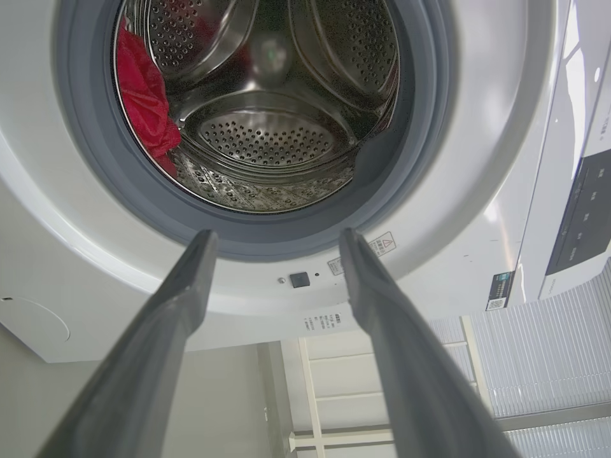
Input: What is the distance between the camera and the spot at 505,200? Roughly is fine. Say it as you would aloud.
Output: thirty-two centimetres
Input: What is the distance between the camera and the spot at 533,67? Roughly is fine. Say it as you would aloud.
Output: twenty-five centimetres
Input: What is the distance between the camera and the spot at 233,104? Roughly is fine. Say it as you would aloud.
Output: sixty-three centimetres
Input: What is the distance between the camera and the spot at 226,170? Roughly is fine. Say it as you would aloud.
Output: sixty-nine centimetres
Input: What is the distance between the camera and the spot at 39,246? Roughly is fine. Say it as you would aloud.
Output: thirty-three centimetres
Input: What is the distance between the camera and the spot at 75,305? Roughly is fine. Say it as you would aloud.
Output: thirty-nine centimetres
